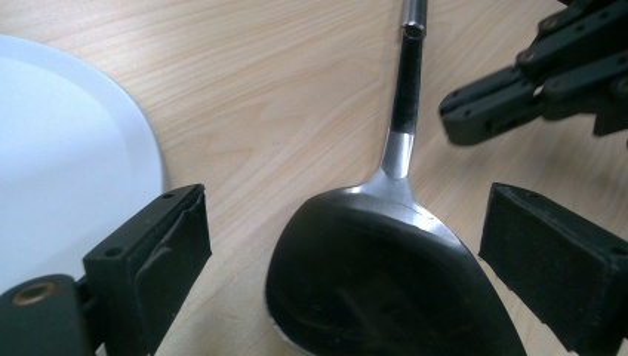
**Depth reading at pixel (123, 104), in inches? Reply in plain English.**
Along the camera's viewing axis, pixel (123, 104) is 6.4 in out.

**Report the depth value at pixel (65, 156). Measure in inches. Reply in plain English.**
Pixel (65, 156) appears at a camera distance of 5.6 in.

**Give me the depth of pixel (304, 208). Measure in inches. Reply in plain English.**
Pixel (304, 208) has a depth from the camera of 6.2 in.

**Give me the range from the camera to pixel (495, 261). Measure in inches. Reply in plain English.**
The distance from the camera to pixel (495, 261) is 3.4 in.

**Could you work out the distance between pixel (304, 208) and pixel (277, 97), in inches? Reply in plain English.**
The vector from pixel (304, 208) to pixel (277, 97) has a length of 3.2 in.

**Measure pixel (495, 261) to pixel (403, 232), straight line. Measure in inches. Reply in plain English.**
The estimated distance from pixel (403, 232) to pixel (495, 261) is 2.4 in.

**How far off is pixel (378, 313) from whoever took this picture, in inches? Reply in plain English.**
The picture puts pixel (378, 313) at a depth of 4.8 in.

